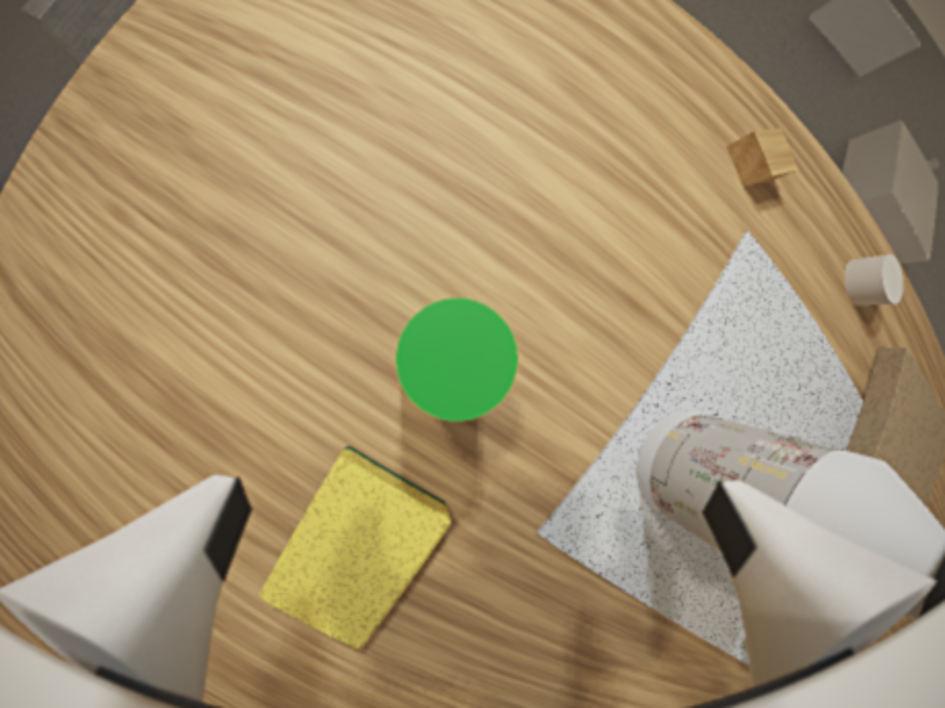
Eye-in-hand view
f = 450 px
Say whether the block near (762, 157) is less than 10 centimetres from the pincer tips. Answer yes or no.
no

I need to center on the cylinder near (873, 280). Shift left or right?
right

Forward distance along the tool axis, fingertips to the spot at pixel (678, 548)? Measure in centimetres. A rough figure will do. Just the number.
7

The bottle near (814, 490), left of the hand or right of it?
right

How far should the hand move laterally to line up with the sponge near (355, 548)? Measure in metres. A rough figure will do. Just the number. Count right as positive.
-0.05

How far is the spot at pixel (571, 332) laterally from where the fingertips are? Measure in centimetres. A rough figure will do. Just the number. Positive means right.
5

